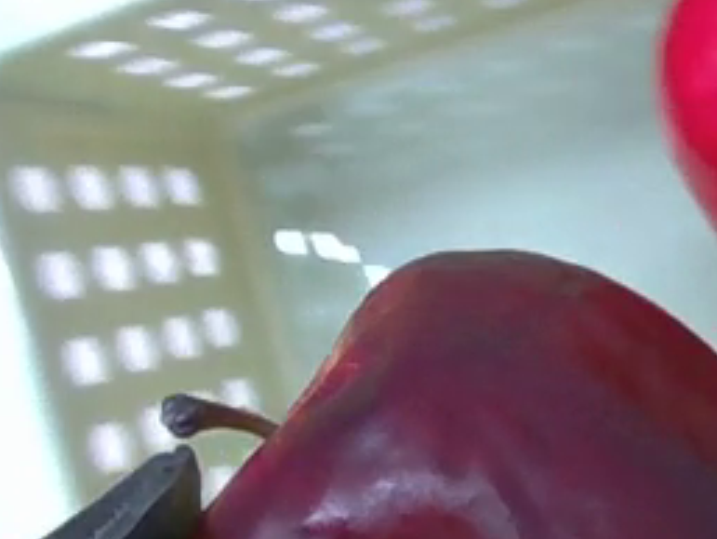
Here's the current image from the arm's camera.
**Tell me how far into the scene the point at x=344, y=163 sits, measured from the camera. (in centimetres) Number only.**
26.4

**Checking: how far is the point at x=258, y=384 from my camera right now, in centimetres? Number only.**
25.7

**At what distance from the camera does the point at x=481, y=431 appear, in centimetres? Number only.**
11.0

